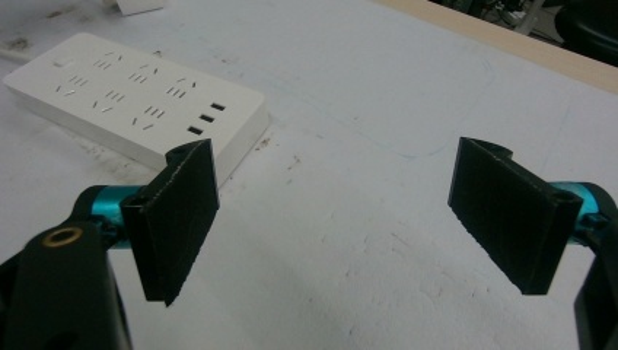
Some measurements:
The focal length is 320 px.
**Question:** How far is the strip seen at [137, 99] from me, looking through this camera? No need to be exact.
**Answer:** About 10 in

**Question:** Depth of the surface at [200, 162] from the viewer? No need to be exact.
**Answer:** About 4 in

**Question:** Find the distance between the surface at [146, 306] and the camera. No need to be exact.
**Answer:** About 7 in

